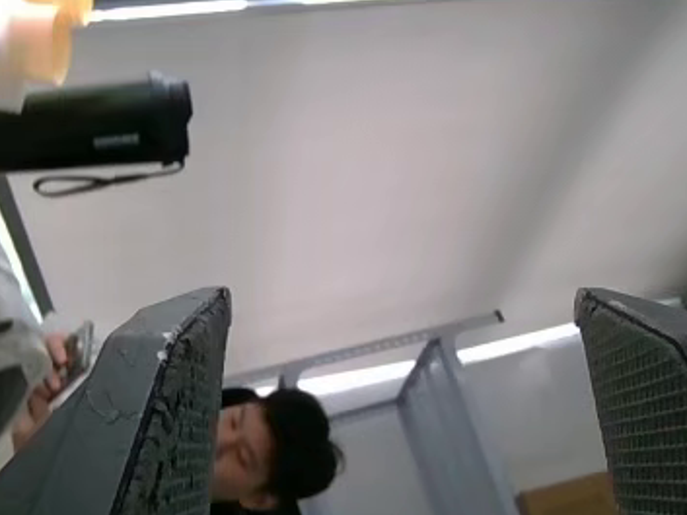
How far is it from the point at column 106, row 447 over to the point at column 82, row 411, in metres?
About 0.006 metres.
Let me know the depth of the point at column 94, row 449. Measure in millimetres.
About 65 millimetres.
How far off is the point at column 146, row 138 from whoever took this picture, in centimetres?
69.0 centimetres or so.
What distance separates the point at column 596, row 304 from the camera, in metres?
The depth is 0.102 metres.
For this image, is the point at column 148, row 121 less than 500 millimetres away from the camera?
No.
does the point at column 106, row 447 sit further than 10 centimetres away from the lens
No.
